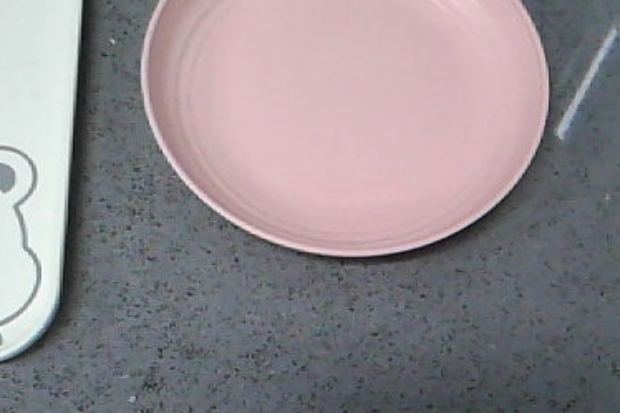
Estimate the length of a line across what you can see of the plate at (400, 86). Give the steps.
True span ≈ 19.6 cm
Edge pixels: (141, 86), (549, 86)
Apparent span = 549 − 141 = 408 px
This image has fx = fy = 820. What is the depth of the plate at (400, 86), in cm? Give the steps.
Distance = focal length × true span / apparent span = 820 × 19.6 / 408 = 39.4 cm
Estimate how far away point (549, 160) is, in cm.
41.8
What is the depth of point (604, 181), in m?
0.415
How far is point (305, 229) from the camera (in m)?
0.382
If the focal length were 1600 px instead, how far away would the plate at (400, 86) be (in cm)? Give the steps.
Distance = focal length × true span / apparent span = 1600 × 19.6 / 408 = 76.9 cm
